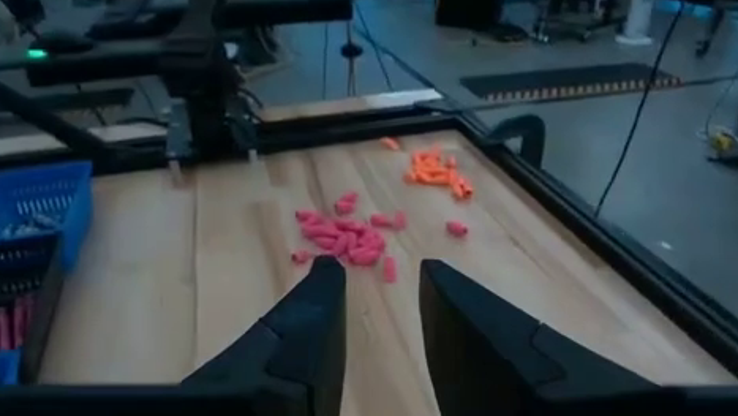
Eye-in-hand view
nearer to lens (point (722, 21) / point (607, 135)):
Point (607, 135).
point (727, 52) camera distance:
3.8 metres.
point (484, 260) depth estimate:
0.5 metres.
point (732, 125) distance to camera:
2.7 metres.
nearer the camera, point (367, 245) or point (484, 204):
Point (367, 245).
